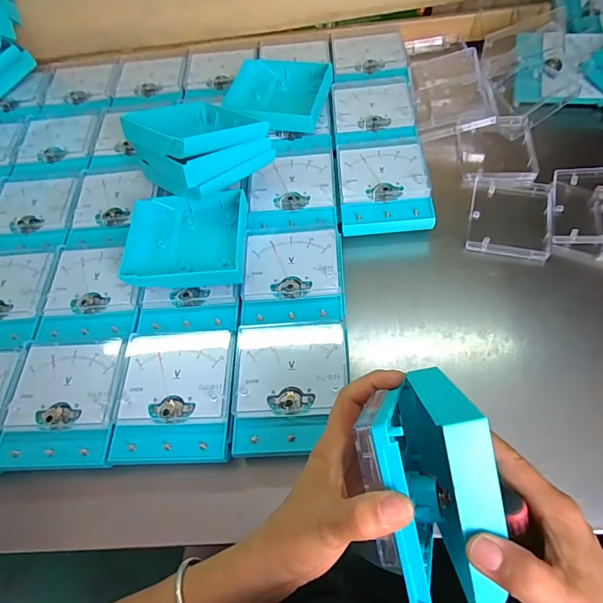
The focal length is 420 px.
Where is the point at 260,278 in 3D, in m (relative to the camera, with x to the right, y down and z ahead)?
(-0.038, -0.020, 0.422)

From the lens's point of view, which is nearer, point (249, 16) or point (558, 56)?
point (558, 56)

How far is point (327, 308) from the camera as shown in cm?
39.6

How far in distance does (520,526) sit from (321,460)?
12.2cm

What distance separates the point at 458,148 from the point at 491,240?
0.146 metres

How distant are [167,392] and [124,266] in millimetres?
131

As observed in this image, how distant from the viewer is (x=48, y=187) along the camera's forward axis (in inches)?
20.92

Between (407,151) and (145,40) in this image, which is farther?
(145,40)

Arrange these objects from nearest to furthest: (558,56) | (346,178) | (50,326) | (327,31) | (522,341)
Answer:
(522,341)
(50,326)
(346,178)
(558,56)
(327,31)

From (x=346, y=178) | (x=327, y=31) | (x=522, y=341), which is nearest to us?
(x=522, y=341)

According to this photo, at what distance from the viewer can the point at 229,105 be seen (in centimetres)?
53.0

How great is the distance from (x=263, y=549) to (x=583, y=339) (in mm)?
339

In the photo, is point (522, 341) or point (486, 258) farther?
point (486, 258)

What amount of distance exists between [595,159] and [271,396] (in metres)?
0.515

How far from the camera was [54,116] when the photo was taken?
1.999 feet

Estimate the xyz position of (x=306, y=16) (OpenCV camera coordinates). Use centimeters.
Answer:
(1.0, -41.0, 63.7)

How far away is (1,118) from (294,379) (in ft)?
1.880

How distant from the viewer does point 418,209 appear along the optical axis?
1.463ft

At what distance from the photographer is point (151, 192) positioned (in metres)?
0.504

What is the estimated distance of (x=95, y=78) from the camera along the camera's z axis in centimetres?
63.1

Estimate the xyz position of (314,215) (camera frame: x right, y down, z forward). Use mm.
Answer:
(16, -90, 461)

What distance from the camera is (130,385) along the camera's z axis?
37.9 cm

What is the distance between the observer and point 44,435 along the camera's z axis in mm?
368
